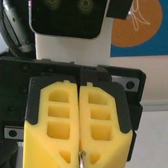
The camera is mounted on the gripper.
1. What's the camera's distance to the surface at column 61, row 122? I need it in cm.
11.3 cm
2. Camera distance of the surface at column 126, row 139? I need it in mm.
112 mm
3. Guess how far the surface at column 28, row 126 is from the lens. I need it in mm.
109 mm
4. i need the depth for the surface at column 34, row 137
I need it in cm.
10.4 cm
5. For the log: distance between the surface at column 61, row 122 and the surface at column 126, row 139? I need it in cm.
3.1 cm
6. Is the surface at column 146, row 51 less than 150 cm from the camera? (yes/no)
yes
